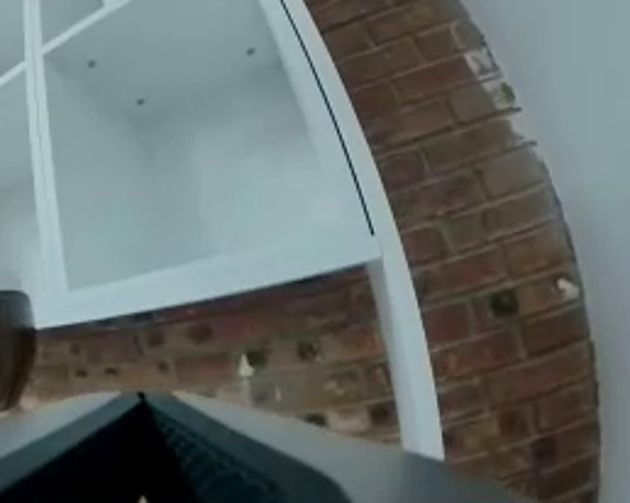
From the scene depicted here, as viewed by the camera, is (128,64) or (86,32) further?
(128,64)

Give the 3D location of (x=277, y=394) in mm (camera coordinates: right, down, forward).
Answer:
(-50, 231, 600)

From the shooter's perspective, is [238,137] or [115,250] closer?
[115,250]

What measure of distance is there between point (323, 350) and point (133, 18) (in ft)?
1.761

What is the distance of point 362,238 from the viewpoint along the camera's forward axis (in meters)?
0.278

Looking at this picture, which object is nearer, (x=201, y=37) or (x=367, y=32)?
(x=201, y=37)

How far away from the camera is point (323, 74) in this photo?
28.5 centimetres

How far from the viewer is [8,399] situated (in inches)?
4.70

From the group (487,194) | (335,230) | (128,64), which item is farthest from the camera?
(487,194)

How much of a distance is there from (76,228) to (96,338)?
0.402m

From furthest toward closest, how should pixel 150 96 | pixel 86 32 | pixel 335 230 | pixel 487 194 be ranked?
pixel 487 194 > pixel 150 96 > pixel 86 32 > pixel 335 230

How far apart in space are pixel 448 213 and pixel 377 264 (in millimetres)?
353

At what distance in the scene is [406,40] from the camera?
612 millimetres

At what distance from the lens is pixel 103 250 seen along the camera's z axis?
1.192ft

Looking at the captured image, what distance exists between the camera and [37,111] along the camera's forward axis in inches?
12.04

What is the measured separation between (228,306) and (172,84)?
1.220ft

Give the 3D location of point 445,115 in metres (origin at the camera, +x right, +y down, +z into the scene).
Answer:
(0.217, -0.206, 0.602)

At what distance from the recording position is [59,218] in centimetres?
30.0

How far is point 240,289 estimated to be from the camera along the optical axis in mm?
279

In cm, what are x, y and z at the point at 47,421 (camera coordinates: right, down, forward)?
(-6.1, 4.5, 7.1)

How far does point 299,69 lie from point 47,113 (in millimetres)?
274

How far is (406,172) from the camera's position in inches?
23.73

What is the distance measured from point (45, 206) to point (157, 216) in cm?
23.1
